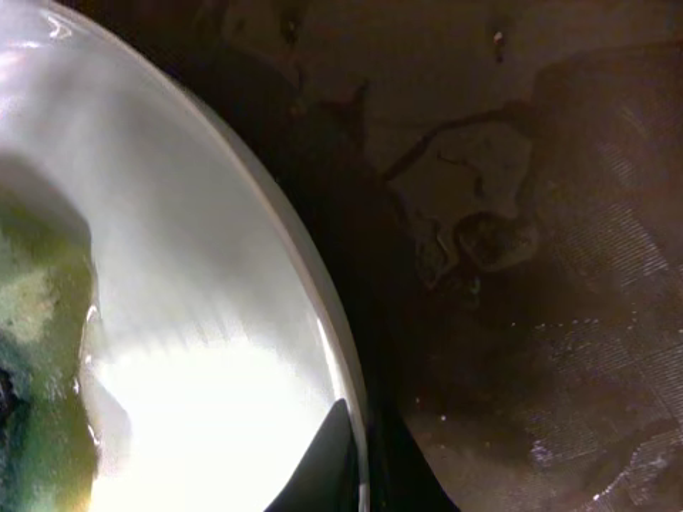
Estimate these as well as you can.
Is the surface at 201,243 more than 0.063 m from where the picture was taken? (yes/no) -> Yes.
